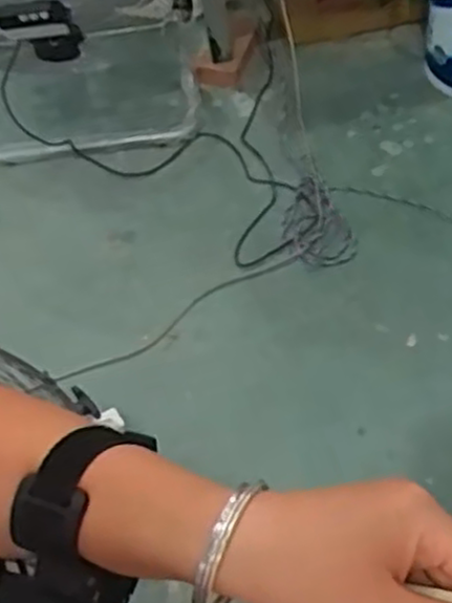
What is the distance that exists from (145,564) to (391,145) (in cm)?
151.4

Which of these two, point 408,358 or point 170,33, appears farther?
point 170,33

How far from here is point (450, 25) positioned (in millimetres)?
1630

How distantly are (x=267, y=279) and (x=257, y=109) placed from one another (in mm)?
468

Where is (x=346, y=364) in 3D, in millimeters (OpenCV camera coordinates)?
(229, 120, 1424)

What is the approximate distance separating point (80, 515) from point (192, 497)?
5.1 centimetres

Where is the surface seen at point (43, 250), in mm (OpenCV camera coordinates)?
(-377, -106, 1682)

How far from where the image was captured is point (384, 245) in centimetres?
156.8

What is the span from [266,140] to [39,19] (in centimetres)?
52.0

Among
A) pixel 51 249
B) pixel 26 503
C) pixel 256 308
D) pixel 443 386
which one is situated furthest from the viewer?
pixel 51 249

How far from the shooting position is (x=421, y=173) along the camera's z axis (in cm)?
165.0

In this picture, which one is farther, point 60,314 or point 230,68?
point 230,68

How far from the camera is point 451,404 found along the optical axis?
132.7cm

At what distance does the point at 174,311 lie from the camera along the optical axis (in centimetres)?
155.5

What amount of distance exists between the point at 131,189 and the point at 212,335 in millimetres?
448

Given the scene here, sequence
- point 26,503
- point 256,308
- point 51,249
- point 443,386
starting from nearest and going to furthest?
point 26,503, point 443,386, point 256,308, point 51,249

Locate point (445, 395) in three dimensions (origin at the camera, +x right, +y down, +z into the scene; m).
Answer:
(0.394, 0.171, 1.331)

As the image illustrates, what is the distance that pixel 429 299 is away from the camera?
1459 millimetres

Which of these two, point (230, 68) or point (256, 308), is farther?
point (230, 68)

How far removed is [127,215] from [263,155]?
32.3cm

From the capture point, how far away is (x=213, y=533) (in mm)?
301

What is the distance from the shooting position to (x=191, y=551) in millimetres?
298

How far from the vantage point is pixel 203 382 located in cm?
147.4
